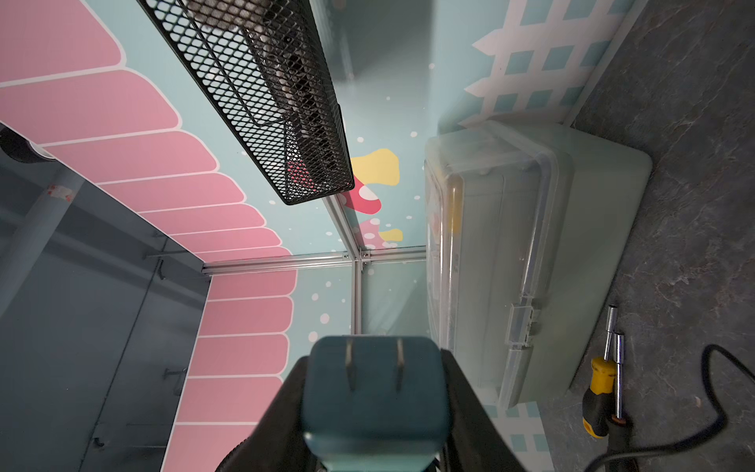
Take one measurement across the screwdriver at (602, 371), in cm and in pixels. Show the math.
Actual size ~ 17.5 cm
Edges: (591, 435), (615, 307)
Size in pixels = sqrt((615 - 591)**2 + (435 - 307)**2) = 130 px
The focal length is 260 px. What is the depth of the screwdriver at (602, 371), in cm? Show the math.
Distance from the camera = focal length * actual size / size in pixels = 260 * 17.5 / 130 = 35.0 cm
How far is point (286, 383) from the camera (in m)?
0.079
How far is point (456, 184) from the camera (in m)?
0.301
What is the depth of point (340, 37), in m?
0.344
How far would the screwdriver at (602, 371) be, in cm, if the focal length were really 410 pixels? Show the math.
Distance from the camera = focal length * actual size / size in pixels = 410 * 17.5 / 130 = 55.2 cm
